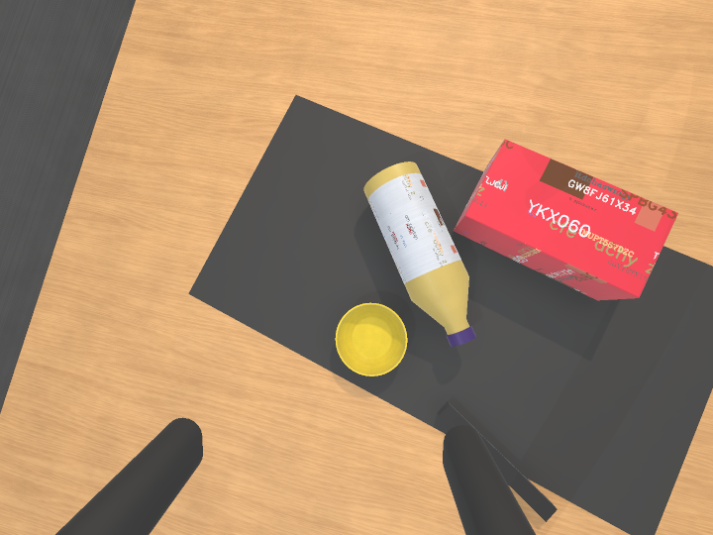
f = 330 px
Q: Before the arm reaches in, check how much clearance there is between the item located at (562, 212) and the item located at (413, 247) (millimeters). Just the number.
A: 16
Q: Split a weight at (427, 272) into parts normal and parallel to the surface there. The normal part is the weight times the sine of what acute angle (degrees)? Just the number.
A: 72
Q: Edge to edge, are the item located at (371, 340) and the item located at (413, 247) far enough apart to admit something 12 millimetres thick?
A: Yes.
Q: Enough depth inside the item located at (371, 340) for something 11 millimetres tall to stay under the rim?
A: Yes.
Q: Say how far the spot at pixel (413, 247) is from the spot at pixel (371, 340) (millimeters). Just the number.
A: 130
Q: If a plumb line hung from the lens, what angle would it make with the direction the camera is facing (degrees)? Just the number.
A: 10
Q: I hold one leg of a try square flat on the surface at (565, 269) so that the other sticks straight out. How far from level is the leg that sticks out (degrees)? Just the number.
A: 1
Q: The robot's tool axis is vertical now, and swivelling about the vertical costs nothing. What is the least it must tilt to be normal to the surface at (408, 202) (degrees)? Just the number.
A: 3
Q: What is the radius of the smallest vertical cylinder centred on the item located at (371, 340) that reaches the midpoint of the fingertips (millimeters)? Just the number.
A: 11
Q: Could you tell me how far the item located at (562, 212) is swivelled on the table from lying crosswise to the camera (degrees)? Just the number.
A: 28
